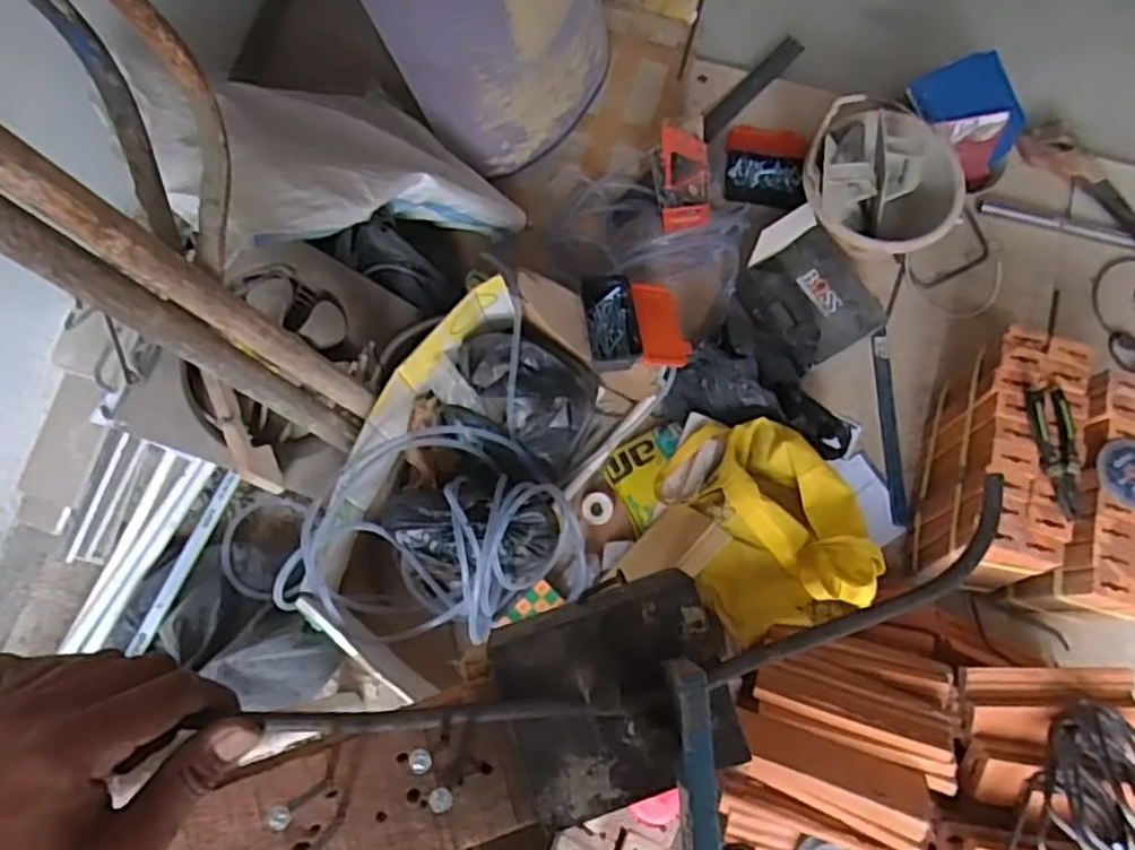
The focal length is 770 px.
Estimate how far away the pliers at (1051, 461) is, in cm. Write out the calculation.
Opposite edges: (1042, 387), (1076, 519)
Physical span parallel to the image plane ~ 19.3 cm
Apparent span = sqrt((1076 - 1042)**2 + (519 - 387)**2) = 136 px
Distance = focal length * physical span / apparent span = 770 * 19.3 / 136 = 109.3 cm
